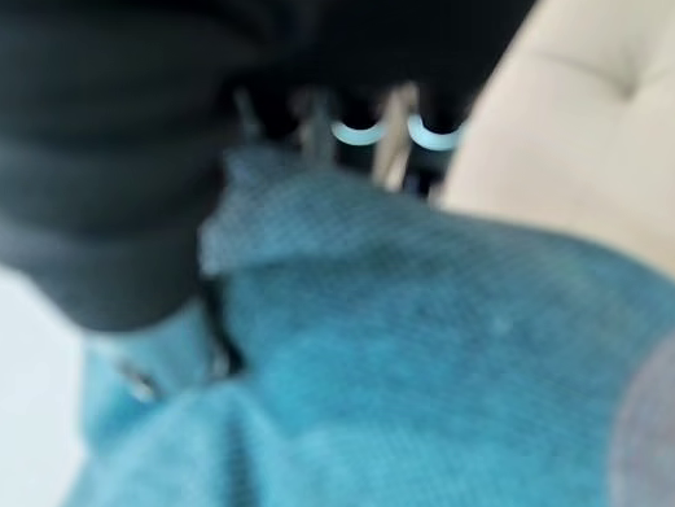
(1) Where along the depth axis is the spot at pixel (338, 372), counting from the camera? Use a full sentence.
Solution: Along the camera's viewing axis, the spot at pixel (338, 372) is 0.08 m out.
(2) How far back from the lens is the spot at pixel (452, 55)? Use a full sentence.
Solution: The distance between the lens and the spot at pixel (452, 55) is 0.08 m.
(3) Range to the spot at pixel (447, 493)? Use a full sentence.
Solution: The photo places the spot at pixel (447, 493) at a depth of 0.08 m.
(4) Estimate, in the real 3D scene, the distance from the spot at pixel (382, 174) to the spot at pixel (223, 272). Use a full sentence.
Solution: The spot at pixel (382, 174) and the spot at pixel (223, 272) sit about 0.08 m from each other.
